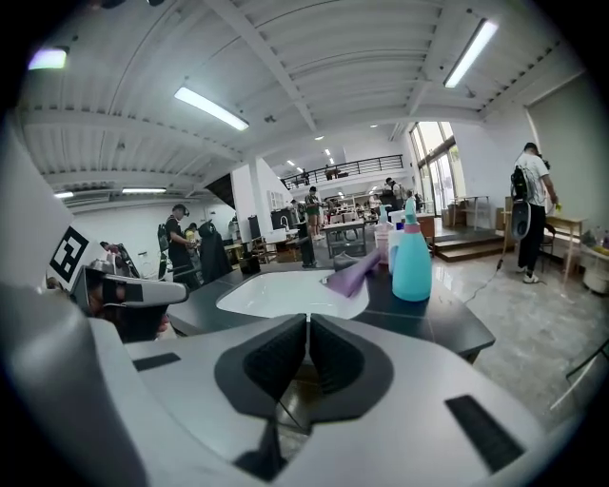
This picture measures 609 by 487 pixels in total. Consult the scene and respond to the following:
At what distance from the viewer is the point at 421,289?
0.23 m

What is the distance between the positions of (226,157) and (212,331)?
347.8 centimetres

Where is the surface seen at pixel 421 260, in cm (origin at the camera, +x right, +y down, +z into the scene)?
(21.3, 3.1, 23.0)

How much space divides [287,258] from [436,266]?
255.4cm

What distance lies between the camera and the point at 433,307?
0.20 m

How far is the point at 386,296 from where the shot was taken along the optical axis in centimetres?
28.0

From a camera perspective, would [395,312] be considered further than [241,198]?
No

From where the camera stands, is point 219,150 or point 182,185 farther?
point 182,185

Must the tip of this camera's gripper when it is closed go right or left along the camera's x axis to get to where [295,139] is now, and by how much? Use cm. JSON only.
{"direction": "left", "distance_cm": 23.7}

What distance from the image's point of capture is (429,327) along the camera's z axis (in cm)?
16.4

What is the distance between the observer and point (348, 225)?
2523mm

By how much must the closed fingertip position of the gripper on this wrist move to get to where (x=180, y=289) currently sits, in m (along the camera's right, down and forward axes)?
(-0.159, 0.007, 0.039)

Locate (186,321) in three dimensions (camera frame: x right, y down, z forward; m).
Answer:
(-0.311, 0.198, 0.275)

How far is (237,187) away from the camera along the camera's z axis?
11.102 feet

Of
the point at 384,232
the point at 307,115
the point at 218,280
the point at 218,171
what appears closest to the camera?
the point at 384,232

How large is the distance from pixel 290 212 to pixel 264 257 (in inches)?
46.03

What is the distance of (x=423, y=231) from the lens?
1.95m

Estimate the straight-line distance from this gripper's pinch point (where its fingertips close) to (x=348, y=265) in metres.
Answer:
0.42

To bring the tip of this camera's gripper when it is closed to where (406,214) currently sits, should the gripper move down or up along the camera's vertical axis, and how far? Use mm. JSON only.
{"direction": "up", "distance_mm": 109}

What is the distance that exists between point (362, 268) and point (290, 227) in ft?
9.46

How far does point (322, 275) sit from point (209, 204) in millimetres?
5642

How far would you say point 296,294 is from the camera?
503 mm

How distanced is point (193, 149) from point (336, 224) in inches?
128.58

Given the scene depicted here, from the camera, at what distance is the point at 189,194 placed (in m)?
3.70

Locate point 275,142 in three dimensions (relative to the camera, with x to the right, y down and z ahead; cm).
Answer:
(-66.9, -209.9, 257.3)

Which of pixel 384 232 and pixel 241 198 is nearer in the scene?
pixel 384 232

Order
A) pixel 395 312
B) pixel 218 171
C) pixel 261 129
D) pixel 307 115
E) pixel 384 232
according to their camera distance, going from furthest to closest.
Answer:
pixel 218 171
pixel 261 129
pixel 307 115
pixel 384 232
pixel 395 312
